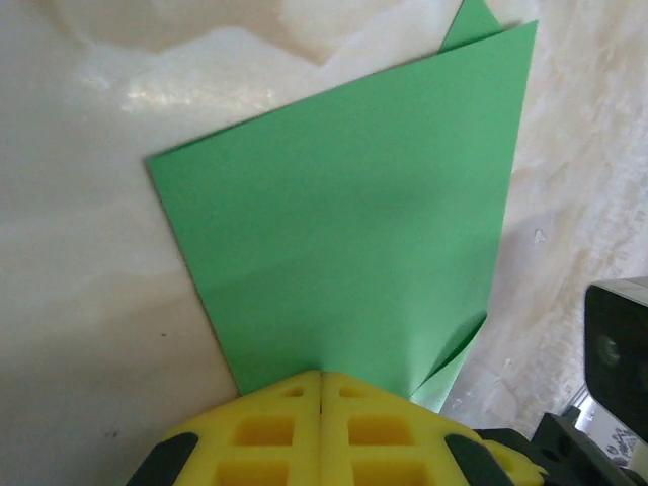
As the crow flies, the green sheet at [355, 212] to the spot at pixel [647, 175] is 28.9 centimetres.
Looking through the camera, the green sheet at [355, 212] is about 8.1 centimetres away.
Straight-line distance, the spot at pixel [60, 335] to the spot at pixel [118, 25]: 3.9 centimetres.
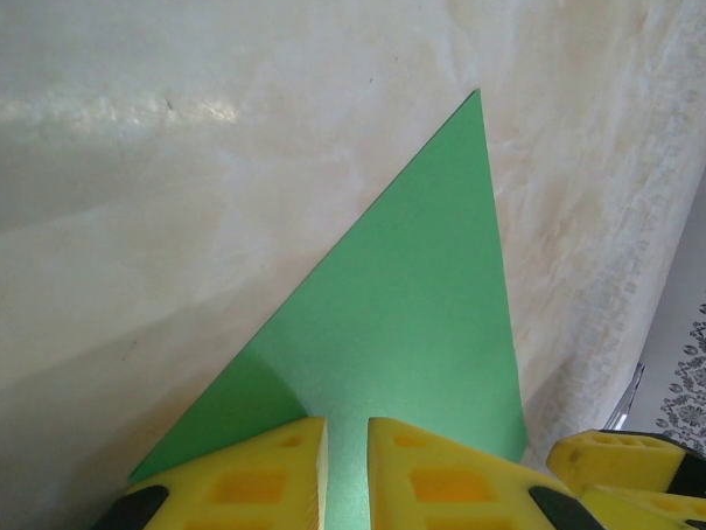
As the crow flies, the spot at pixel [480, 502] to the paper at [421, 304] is 5.4 centimetres.
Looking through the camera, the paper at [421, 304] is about 11.1 centimetres away.
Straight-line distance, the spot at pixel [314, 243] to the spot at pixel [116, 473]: 4.4 centimetres.
